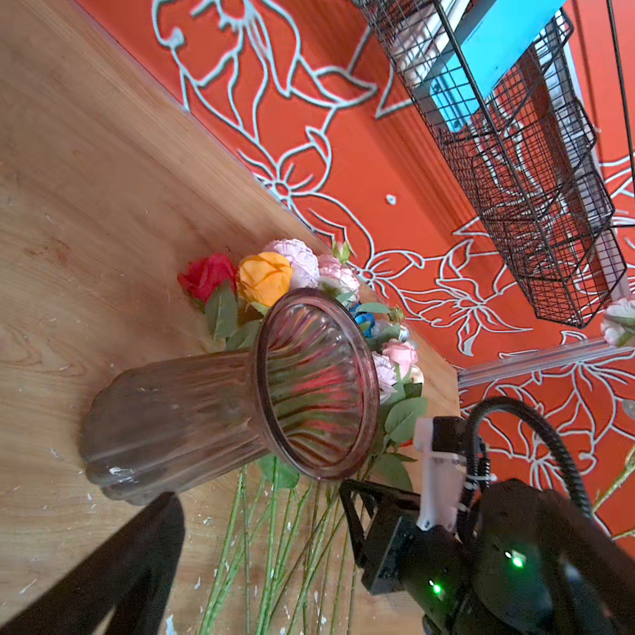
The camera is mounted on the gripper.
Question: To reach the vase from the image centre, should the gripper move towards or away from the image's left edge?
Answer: Towards.

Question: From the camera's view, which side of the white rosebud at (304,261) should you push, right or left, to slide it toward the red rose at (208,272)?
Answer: Right.

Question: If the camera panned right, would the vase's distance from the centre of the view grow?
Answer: Yes.

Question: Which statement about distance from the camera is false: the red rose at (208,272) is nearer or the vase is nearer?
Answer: The red rose is nearer.

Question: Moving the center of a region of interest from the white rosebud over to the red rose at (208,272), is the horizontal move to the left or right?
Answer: Left.

